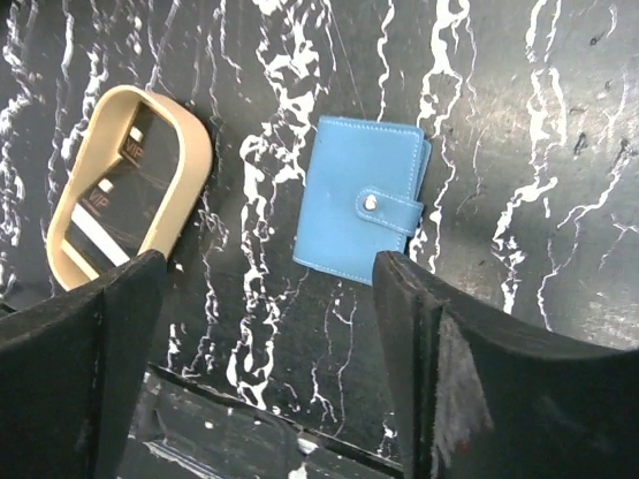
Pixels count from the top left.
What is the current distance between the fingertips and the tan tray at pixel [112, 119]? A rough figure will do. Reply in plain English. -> Distance from the fingertips to the tan tray at pixel [112, 119]: 283 mm.
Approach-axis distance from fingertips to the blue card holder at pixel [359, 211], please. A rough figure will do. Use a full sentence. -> The blue card holder lies ahead of the gripper tips, along the gripper axis, by 101 mm.
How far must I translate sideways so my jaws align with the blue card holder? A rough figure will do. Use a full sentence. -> Centering the tool tip on the blue card holder calls for a sideways translation of 53 mm right.
